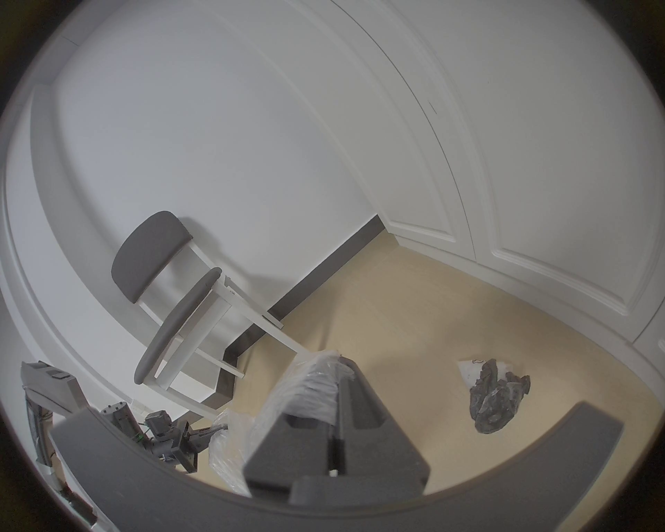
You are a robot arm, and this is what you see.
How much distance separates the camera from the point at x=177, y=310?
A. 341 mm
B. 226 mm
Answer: A
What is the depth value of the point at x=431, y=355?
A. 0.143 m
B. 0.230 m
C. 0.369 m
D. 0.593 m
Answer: C
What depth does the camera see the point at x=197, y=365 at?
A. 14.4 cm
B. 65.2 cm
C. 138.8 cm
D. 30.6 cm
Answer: B
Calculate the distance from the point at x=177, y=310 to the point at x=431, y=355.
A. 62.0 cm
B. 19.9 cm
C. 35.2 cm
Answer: A
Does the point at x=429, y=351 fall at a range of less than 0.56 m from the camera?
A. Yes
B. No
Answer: A
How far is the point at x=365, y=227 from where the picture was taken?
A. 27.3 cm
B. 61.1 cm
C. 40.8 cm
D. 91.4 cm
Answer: D
